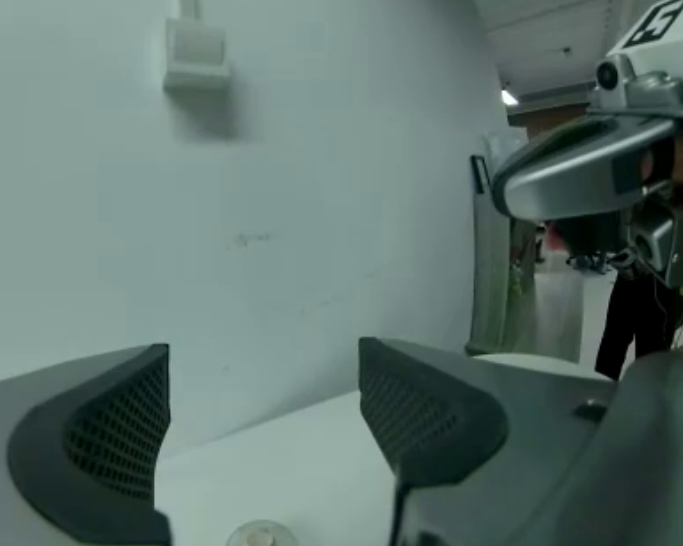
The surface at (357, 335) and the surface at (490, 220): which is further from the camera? The surface at (490, 220).
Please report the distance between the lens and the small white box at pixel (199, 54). 22.4 cm.
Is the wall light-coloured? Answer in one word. Yes
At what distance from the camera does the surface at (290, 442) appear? 40.8 cm.
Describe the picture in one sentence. Two dark-padded gripper fingers are open in front of a pale wall and a white surface, with a small round clear object at the bottom edge and another grey gripper-like device at the upper right.
